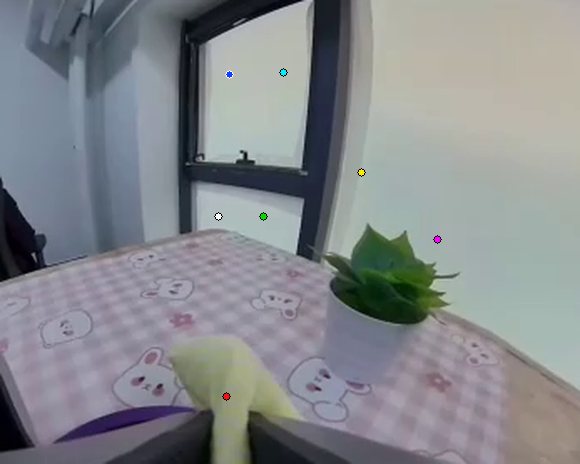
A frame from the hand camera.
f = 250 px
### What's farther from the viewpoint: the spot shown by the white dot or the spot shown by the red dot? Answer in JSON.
{"estimate": "spot shown by the white dot"}

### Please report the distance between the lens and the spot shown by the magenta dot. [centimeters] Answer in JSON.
{"estimate_cm": 81.5}

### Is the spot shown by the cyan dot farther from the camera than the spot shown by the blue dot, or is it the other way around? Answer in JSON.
{"estimate": "spot shown by the blue dot"}

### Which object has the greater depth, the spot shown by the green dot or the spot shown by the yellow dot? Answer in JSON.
{"estimate": "spot shown by the green dot"}

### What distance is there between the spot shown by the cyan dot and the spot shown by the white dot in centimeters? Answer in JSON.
{"estimate_cm": 78.7}

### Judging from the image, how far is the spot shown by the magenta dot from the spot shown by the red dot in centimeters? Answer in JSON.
{"estimate_cm": 88.7}

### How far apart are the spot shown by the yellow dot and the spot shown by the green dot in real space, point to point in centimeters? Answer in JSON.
{"estimate_cm": 47.3}

